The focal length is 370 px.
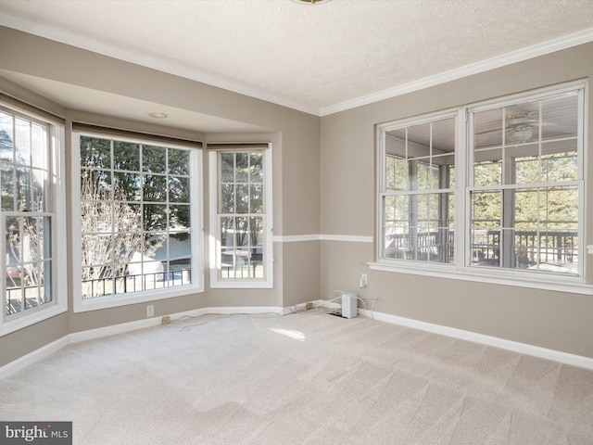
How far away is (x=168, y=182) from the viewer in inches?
173

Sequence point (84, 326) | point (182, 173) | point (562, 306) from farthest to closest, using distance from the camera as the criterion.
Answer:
point (182, 173) > point (84, 326) > point (562, 306)

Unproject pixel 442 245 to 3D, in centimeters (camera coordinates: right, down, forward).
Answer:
(159, 25, 401)

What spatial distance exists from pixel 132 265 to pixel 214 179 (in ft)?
4.62

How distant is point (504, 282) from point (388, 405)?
181cm

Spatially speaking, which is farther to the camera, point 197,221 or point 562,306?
point 197,221

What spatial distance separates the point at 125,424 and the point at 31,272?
1822mm

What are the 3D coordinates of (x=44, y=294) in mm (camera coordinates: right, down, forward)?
(-2316, 661, 3393)

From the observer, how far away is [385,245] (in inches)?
178

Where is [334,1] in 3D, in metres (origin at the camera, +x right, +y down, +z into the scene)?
(0.26, -1.52, 2.53)

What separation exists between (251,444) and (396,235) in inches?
118

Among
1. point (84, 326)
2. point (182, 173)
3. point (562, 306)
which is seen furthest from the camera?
point (182, 173)

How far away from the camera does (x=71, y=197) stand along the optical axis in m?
3.64

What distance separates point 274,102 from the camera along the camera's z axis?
450 centimetres

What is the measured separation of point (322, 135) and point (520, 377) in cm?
352

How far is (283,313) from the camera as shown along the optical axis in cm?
463

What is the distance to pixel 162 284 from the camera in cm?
439

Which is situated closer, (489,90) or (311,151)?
(489,90)

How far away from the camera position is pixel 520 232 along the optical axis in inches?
136

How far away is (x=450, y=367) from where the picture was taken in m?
3.04

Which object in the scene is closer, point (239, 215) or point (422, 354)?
point (422, 354)

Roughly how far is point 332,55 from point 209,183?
7.14 ft

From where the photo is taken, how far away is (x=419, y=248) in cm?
421
